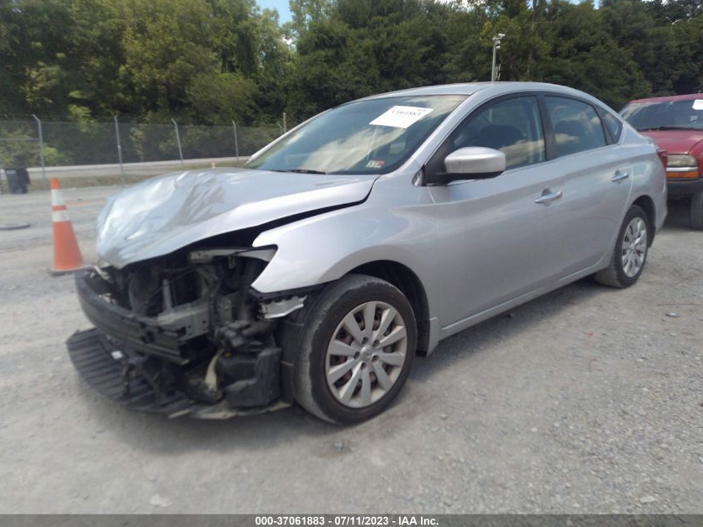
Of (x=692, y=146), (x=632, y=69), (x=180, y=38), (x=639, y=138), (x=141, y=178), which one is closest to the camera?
(x=639, y=138)

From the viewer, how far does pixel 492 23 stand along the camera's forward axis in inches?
1336

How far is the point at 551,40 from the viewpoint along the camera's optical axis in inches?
1557

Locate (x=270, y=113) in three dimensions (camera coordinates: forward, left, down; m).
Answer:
(41.04, 6.49, -11.93)

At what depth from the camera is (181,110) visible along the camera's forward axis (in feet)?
111

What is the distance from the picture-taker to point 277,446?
2524mm

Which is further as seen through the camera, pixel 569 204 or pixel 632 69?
pixel 632 69

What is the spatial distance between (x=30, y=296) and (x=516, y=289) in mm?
4283

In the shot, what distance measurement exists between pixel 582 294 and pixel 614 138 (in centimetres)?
140

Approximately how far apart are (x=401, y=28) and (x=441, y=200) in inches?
1912

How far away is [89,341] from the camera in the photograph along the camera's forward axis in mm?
3010

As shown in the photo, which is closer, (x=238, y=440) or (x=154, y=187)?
(x=238, y=440)

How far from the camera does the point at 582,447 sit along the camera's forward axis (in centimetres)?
246

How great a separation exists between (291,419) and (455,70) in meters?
42.5

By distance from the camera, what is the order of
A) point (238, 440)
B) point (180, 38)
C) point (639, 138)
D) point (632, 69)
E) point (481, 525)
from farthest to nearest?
point (632, 69), point (180, 38), point (639, 138), point (238, 440), point (481, 525)

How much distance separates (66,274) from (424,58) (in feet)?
157

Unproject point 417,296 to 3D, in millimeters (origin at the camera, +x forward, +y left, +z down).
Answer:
(2913, -375, 187)

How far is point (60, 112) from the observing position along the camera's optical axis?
3042 cm

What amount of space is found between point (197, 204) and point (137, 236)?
0.35 meters

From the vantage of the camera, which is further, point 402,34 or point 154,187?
point 402,34

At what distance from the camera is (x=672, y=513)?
2046 millimetres

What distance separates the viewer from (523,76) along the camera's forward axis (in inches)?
1380

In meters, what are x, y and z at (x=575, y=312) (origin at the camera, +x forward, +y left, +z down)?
(4.21, -1.83, 0.40)
